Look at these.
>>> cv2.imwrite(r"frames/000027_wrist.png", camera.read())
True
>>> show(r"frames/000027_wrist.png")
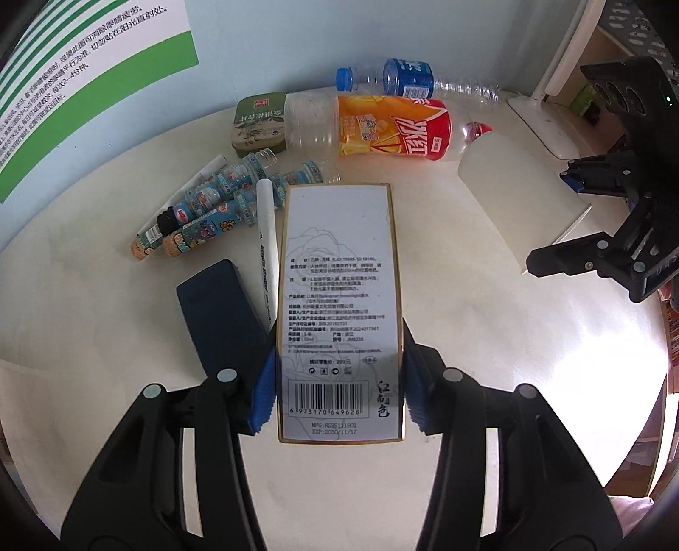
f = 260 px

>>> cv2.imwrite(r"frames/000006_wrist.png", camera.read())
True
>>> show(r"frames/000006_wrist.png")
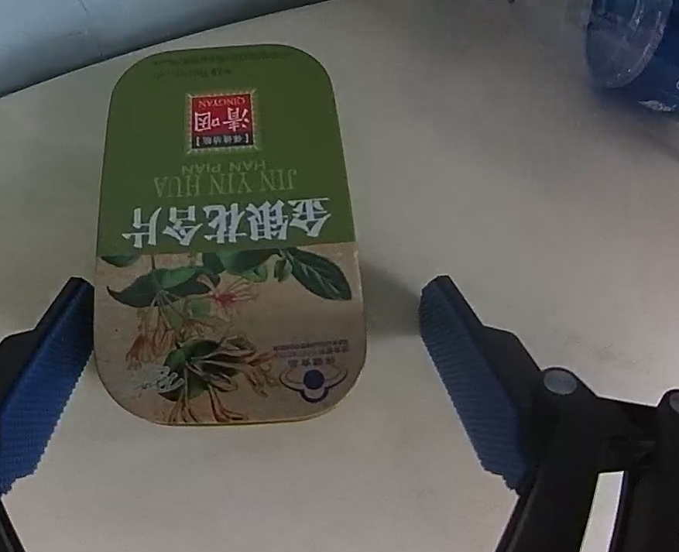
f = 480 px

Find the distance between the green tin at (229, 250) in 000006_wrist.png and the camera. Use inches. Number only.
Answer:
4.3
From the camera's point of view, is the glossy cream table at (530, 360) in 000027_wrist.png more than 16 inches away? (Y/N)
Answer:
N
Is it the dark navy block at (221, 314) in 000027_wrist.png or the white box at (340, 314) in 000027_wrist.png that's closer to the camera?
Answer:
white box
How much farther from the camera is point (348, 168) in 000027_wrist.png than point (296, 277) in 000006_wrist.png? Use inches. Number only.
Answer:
6.7
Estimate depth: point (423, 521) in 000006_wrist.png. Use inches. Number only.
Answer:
5.2
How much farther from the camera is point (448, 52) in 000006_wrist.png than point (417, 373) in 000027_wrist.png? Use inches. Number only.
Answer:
3.8
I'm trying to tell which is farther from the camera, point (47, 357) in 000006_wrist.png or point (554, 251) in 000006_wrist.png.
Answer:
point (554, 251) in 000006_wrist.png
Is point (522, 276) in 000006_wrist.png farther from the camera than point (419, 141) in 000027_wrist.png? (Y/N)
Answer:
N
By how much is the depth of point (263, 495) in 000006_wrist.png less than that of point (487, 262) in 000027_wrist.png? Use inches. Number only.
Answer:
4.7
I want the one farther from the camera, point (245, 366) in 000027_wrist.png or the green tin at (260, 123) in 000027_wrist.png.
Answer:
green tin at (260, 123) in 000027_wrist.png
